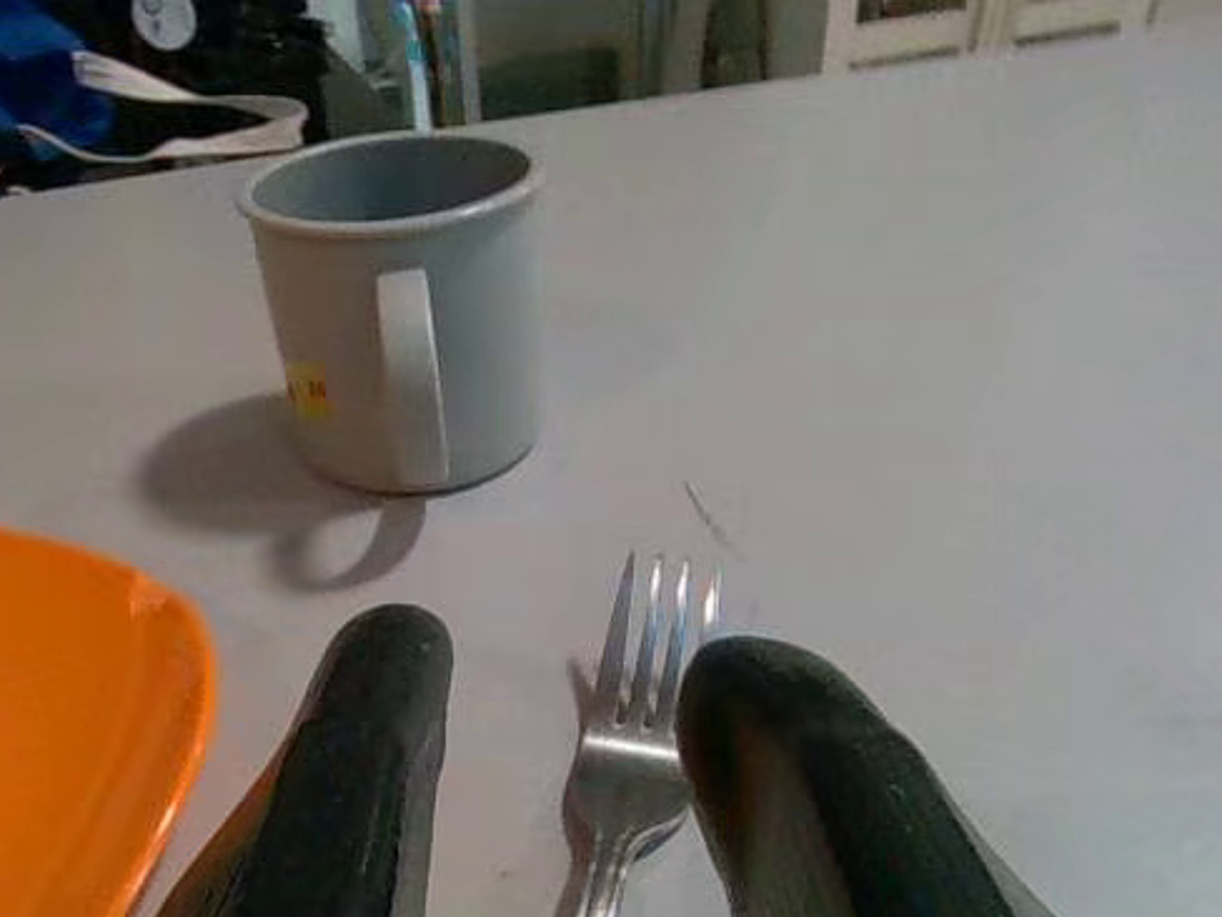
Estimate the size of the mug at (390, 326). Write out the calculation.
Physical span: about 10.6 cm
Endpoints: (390, 136), (390, 492)
Apparent span = 492 - 136 = 356 px
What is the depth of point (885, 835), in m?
0.067
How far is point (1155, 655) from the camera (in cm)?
21.8
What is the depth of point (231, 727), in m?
0.220
